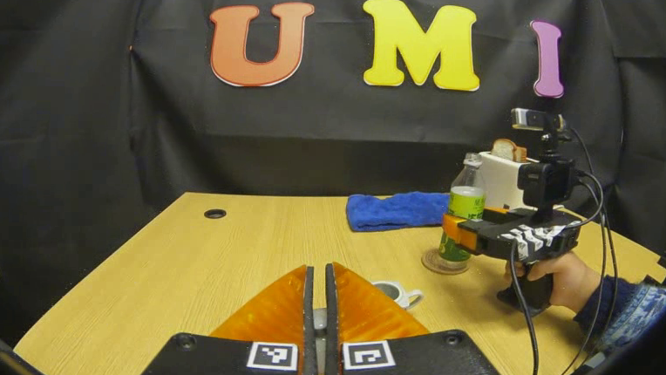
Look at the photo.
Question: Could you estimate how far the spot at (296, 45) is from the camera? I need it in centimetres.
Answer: Somewhere near 64.2 cm.

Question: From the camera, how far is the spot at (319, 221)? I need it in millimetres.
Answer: The camera is 599 mm from the spot at (319, 221).

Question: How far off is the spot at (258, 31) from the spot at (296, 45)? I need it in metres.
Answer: 0.125 m or so.

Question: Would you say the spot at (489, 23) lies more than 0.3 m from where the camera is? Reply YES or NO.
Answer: YES

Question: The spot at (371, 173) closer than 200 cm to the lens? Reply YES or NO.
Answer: YES

